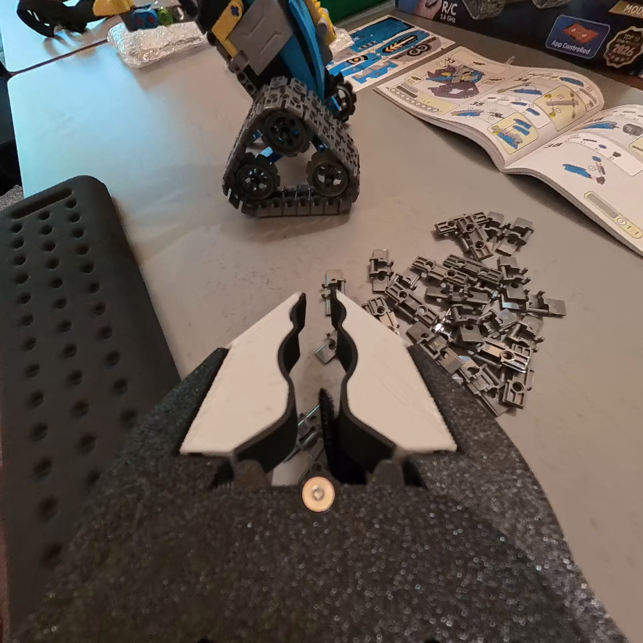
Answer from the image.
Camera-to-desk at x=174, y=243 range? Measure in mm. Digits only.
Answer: 238
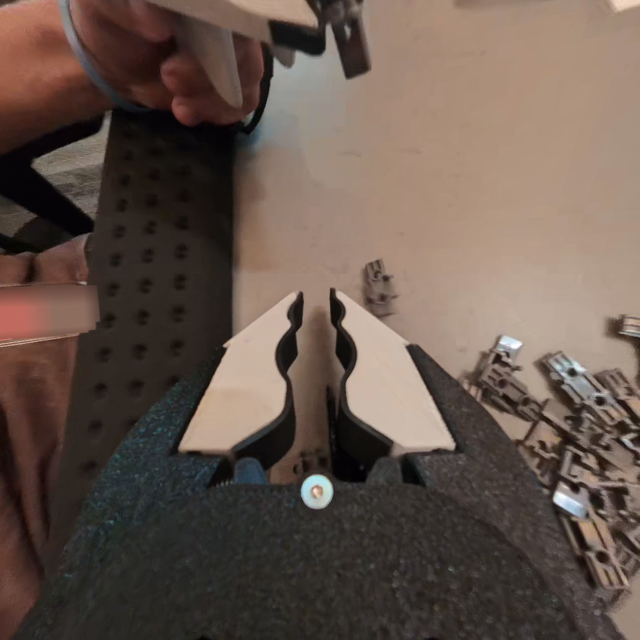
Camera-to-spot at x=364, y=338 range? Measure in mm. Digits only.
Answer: 98
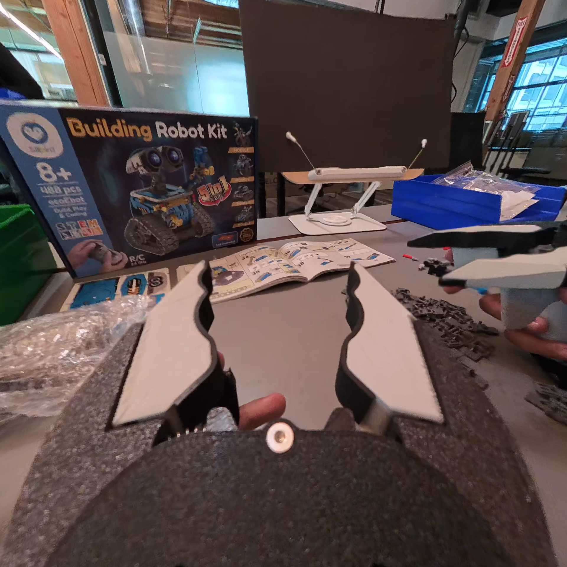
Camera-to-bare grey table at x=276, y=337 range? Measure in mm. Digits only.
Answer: 266
